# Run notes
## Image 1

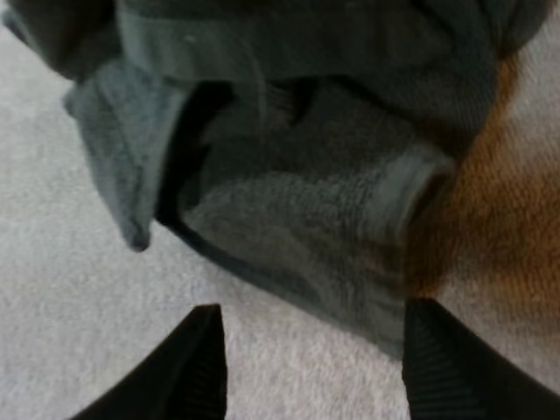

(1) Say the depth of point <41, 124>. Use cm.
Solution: about 33.8cm
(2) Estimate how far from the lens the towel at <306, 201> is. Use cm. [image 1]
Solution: about 17.7cm
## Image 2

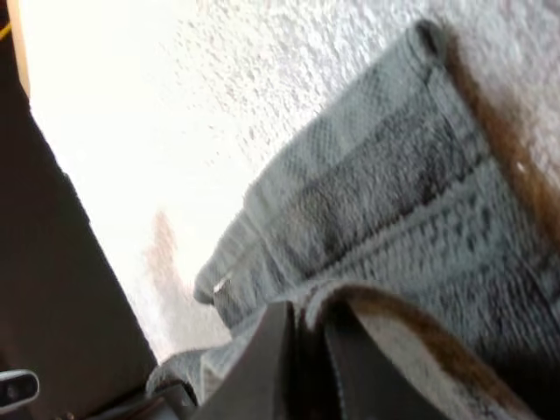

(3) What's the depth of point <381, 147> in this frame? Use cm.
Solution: about 17.3cm
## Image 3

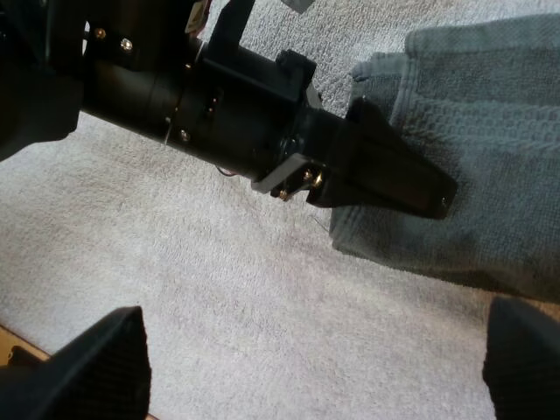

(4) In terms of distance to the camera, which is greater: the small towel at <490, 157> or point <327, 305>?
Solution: point <327, 305>
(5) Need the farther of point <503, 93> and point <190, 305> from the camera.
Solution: point <190, 305>
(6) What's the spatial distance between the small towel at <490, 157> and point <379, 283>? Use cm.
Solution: about 10.2cm
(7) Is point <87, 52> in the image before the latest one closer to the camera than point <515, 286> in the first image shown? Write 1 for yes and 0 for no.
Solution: 0
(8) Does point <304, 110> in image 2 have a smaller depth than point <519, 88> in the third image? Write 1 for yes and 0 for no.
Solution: 1
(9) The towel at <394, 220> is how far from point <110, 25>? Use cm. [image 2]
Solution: about 26.6cm
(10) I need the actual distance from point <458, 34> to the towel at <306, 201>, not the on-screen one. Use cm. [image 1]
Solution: about 8.1cm
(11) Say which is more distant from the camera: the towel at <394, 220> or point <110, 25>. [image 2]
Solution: point <110, 25>
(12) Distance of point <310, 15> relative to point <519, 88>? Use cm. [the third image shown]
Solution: about 16.3cm
